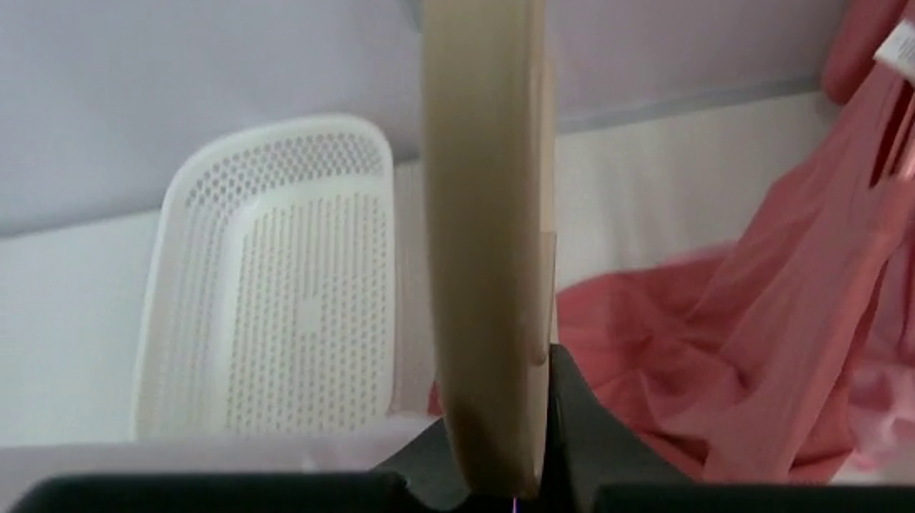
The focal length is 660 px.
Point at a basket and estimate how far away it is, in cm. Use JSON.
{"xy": [275, 293], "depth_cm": 67.8}
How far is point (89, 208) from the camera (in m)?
0.743
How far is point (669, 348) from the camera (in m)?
0.553
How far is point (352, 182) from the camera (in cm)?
70.5
